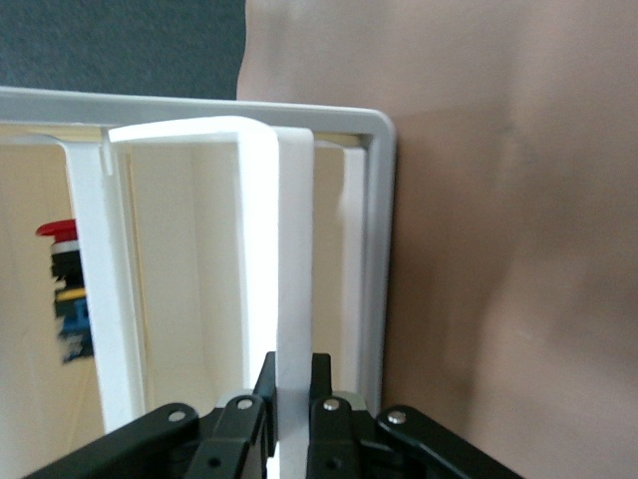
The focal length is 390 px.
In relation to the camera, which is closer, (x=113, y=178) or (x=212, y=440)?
(x=212, y=440)

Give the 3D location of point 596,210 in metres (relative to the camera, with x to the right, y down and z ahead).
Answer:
(0.089, -0.011, 0.125)

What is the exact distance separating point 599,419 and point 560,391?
0.046ft

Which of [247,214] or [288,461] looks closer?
[288,461]

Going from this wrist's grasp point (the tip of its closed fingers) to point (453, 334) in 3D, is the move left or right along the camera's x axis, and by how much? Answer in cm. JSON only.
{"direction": "right", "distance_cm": 7.5}

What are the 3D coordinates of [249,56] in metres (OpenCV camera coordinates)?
(-0.096, -0.249, 0.510)

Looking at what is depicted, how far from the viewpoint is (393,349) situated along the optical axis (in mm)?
240

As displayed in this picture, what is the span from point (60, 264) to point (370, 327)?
17.6 cm

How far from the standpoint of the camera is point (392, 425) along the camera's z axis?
0.353 feet

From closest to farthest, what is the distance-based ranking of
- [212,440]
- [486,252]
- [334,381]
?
[212,440]
[486,252]
[334,381]

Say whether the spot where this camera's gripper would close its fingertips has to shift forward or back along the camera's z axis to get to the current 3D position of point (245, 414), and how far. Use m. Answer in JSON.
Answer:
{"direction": "back", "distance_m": 0.052}

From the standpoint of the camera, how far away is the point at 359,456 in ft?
0.301

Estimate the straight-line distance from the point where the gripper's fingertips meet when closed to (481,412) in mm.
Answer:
85

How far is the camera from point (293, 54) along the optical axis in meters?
0.365

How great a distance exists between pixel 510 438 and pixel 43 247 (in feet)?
0.934

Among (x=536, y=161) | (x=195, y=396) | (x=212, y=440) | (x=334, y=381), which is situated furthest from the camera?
(x=195, y=396)

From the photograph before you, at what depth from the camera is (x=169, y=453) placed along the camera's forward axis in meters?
0.104

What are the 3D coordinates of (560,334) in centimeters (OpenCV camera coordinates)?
(8.6, 3.3, 13.8)

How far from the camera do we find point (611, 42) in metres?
0.118

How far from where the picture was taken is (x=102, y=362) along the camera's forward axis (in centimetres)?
17.8

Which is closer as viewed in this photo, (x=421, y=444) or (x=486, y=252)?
(x=421, y=444)

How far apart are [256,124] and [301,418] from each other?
3.96 inches

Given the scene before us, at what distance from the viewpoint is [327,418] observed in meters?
0.111

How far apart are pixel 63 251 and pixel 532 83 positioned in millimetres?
232

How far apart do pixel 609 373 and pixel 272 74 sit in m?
0.408

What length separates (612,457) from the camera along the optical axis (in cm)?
12.5

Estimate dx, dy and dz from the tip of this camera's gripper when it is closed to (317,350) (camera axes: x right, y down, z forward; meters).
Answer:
(0.007, 0.011, 0.100)
